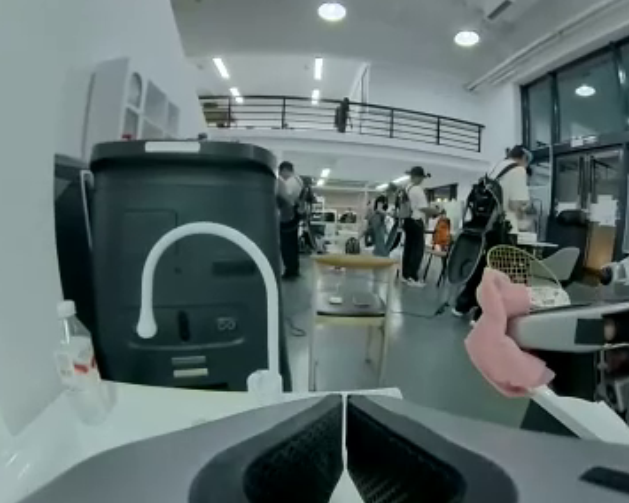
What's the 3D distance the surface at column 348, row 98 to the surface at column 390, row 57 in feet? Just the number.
4.6
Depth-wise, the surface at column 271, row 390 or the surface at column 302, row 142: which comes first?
surface at column 271, row 390
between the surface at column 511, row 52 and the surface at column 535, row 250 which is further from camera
surface at column 511, row 52
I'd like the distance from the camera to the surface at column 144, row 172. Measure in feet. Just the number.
2.1
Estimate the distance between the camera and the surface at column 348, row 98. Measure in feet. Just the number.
19.0
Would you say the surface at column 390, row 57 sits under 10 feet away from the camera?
Nope
